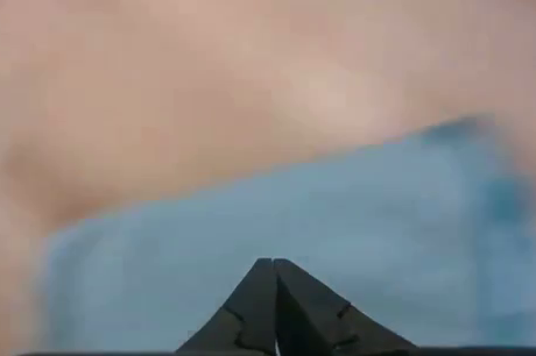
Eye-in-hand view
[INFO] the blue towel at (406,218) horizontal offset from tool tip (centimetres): right: 6
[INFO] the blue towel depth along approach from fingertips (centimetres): 5
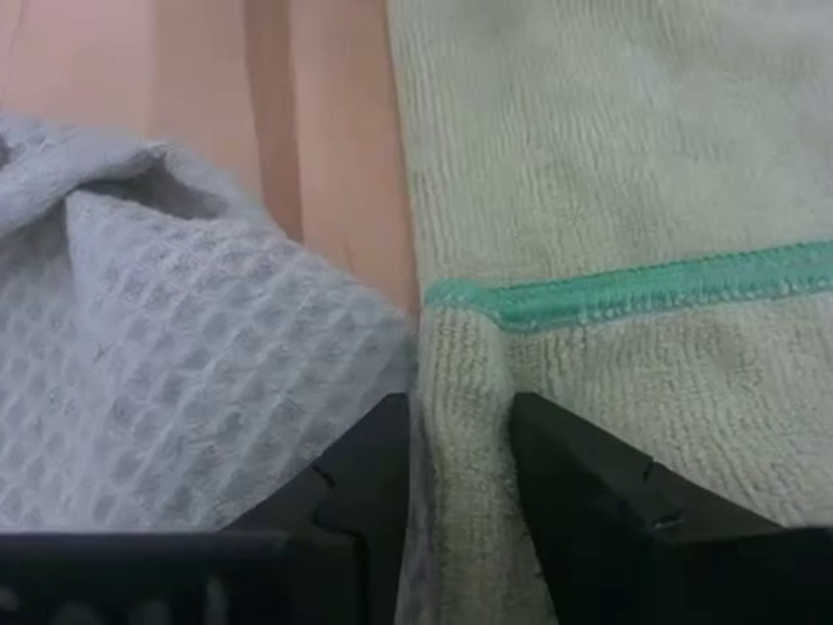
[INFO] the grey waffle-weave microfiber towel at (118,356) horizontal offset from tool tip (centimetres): left: 7
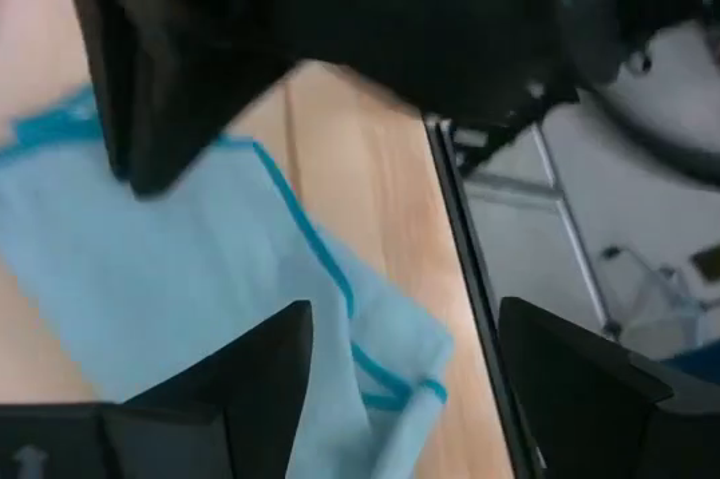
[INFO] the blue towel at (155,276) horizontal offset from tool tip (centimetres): left: 10
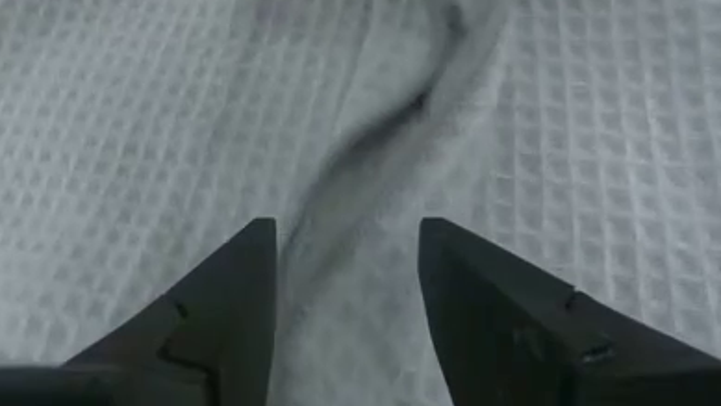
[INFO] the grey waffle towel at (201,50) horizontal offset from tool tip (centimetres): left: 4
